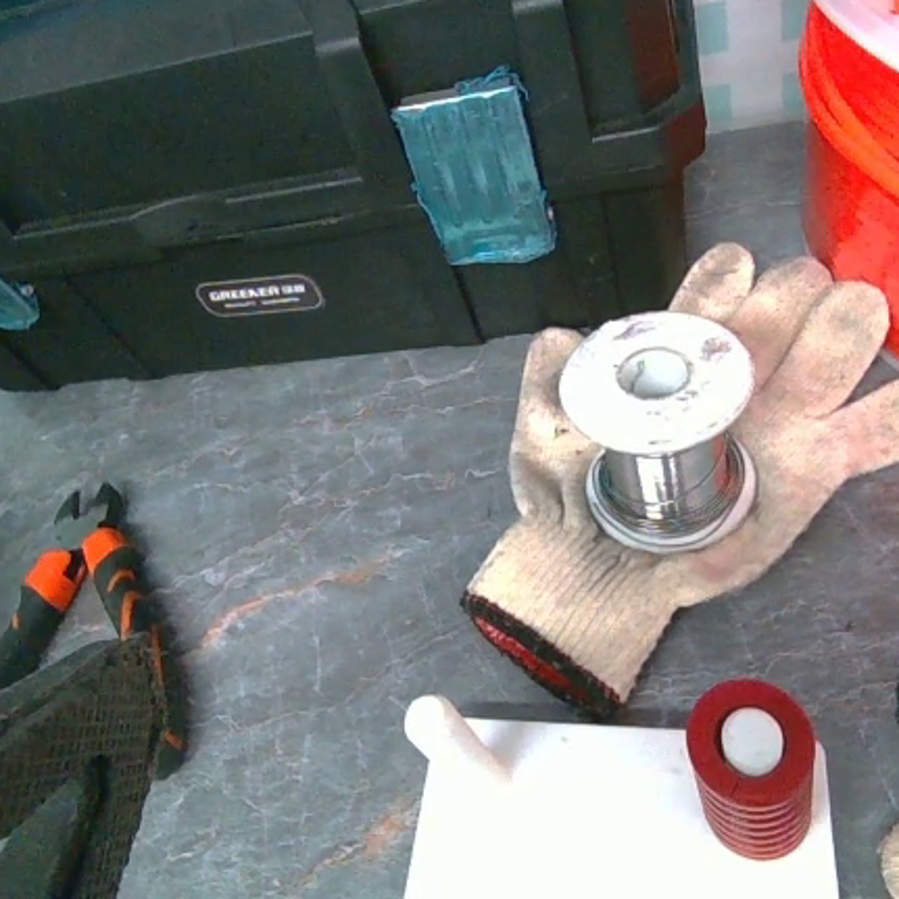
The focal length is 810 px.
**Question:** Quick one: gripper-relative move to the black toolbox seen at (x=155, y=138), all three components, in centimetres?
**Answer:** left: 14 cm, up: 2 cm, forward: 25 cm

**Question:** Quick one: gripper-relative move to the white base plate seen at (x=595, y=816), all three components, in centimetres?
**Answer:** right: 3 cm, down: 14 cm, forward: 8 cm

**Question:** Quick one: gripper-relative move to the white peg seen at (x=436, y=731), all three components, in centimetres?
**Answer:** left: 2 cm, down: 10 cm, forward: 7 cm

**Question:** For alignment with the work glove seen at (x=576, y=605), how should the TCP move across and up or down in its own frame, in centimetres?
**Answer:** right: 2 cm, down: 12 cm

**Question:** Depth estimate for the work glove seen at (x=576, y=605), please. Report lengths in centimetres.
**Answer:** around 28 cm

